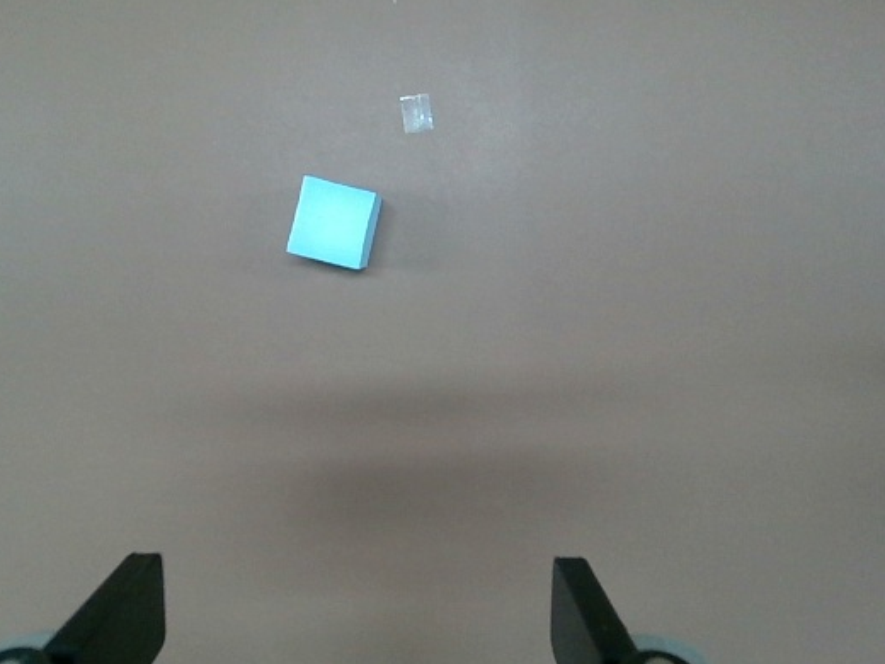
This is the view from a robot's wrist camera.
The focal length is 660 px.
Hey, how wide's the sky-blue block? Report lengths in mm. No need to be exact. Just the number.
63

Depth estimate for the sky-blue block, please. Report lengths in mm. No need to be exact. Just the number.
520

